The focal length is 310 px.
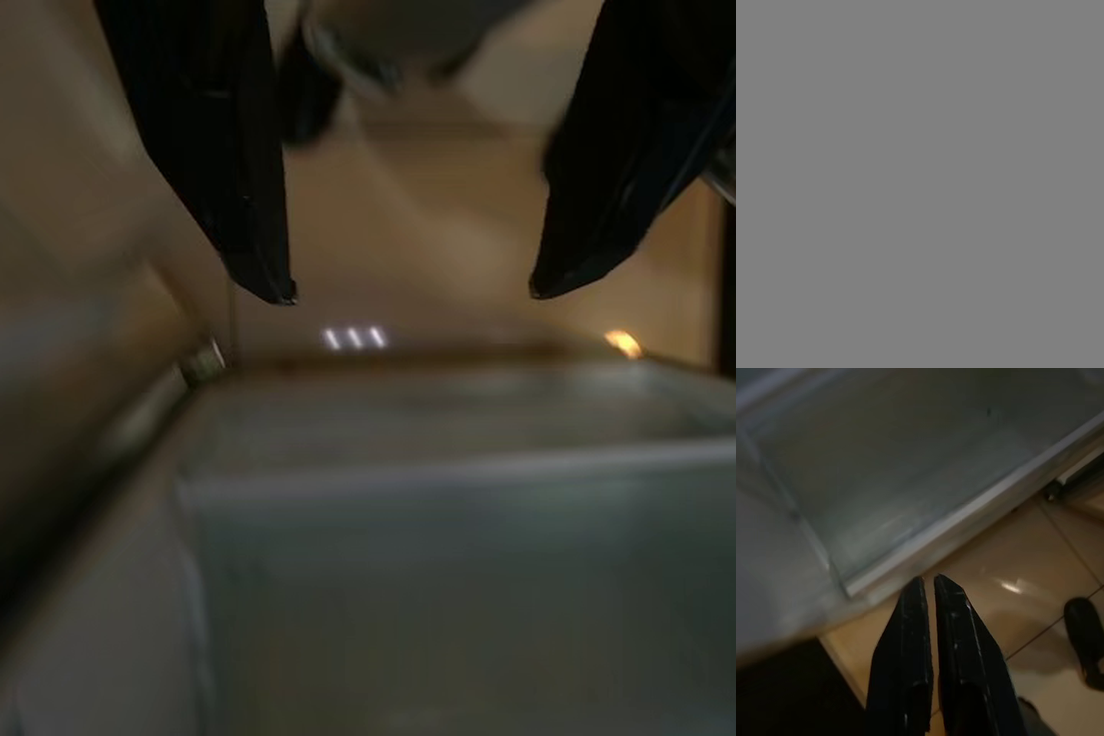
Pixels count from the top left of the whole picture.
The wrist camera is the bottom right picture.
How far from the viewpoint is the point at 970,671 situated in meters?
0.07

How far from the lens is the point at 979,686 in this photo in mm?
65

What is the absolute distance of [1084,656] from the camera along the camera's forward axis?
62.1 centimetres

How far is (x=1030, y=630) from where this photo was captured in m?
0.65

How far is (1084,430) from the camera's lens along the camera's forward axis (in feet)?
1.29

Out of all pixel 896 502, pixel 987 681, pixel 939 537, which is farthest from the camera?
pixel 896 502

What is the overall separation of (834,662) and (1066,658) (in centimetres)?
48.5

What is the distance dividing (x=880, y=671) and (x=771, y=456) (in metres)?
0.44

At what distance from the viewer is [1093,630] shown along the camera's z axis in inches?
24.87

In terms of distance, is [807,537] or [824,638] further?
[824,638]

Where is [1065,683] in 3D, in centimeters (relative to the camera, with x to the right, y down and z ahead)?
(30.1, 27.3, 63.4)

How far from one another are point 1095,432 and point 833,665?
60.8 centimetres

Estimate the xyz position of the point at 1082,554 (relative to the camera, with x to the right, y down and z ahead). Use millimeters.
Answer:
(363, 6, 685)

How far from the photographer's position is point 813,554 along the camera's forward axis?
0.37 meters

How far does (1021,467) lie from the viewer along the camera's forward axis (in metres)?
0.37

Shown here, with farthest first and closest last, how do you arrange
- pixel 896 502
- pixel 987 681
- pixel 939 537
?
pixel 896 502, pixel 939 537, pixel 987 681

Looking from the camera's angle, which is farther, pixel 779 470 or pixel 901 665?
pixel 779 470

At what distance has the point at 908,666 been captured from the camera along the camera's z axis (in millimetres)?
68

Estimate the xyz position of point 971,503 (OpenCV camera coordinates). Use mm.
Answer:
(60, -56, 355)

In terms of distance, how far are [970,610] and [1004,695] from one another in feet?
0.08

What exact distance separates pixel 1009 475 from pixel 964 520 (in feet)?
0.25

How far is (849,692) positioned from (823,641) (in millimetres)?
117

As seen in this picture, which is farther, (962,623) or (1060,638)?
(1060,638)
